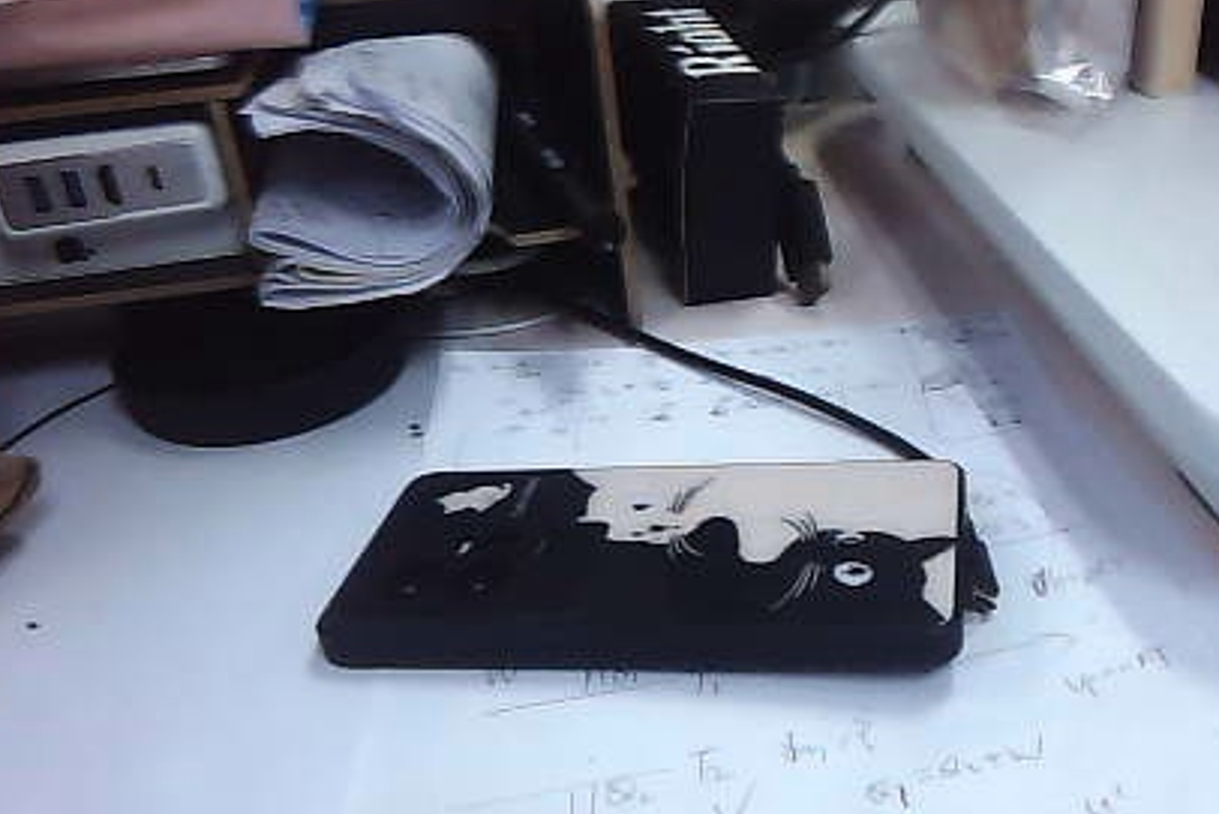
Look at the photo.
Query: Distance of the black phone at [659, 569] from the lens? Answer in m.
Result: 0.359 meters
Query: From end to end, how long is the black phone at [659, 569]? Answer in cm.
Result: 16.5 centimeters
